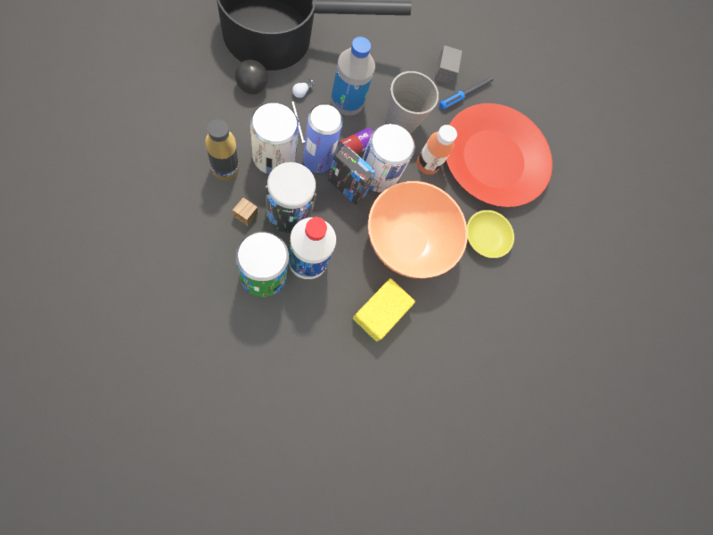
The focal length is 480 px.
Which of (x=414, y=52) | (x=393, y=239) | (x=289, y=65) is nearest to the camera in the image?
(x=393, y=239)

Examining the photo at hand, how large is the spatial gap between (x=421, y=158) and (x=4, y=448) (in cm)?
77.2

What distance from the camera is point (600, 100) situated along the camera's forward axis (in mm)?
1005

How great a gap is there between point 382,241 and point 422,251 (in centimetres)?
7.4

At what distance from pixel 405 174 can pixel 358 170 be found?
5.71 inches

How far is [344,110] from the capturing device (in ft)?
2.87

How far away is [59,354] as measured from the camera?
69.3 centimetres

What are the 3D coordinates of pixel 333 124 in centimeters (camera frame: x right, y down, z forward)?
(-3.4, -21.7, 72.4)

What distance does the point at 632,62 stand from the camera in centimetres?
105.1

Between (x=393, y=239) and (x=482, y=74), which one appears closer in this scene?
(x=393, y=239)

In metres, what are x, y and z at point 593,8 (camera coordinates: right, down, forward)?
(0.534, -0.584, 1.076)

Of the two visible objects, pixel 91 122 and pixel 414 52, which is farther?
pixel 414 52

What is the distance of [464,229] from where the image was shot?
2.601 ft

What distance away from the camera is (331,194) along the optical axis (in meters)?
0.84

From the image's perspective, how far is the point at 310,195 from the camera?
70.6cm

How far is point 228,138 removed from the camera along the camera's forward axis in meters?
0.72

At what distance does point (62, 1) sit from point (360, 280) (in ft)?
2.39
